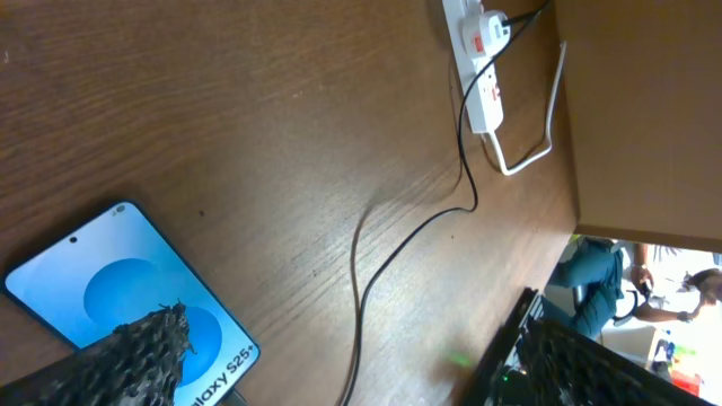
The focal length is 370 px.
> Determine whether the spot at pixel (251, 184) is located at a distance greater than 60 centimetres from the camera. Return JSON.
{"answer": false}
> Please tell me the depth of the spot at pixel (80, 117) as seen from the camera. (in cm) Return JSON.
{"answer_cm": 21.1}
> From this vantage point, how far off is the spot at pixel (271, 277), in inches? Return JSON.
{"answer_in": 12.0}
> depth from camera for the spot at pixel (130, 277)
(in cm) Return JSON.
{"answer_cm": 22.4}
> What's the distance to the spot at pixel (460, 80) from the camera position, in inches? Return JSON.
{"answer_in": 19.2}
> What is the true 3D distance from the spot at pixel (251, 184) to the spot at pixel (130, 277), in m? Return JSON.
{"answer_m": 0.104}
